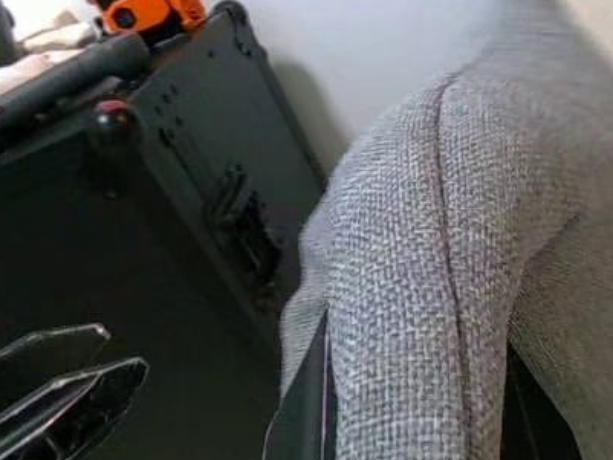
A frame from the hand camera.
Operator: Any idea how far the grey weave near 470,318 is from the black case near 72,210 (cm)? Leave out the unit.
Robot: 46.9
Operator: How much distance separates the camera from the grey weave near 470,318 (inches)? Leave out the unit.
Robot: 2.7
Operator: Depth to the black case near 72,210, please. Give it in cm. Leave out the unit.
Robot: 49.2
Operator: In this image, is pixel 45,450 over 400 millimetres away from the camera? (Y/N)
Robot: N.
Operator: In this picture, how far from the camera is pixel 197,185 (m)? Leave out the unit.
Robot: 0.523
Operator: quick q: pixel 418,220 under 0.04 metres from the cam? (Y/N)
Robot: N.
